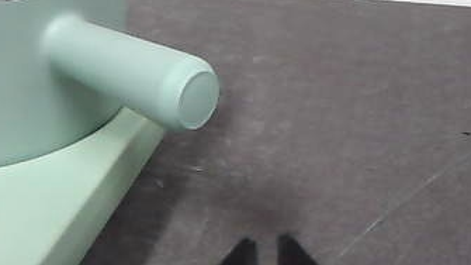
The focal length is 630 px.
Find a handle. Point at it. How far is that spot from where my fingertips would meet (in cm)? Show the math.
Where the fingertips would meet: pixel (269, 258), depth ≈ 12.3 cm
Handle: pixel (170, 86), depth ≈ 24.5 cm
Ahead = object depth − fingertip depth = 24.5 − 12.3 = 12.2 cm
Right of the fingertips ≈ -3.7 cm
Down from the fingertips ≈ -3.7 cm
Total distance = √(ahead² + right² + down²) = √(12.2² + (-3.7)² + (-3.7)²) = 13.3 cm
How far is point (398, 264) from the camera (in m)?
0.329
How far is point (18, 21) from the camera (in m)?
0.274
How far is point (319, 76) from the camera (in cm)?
53.3
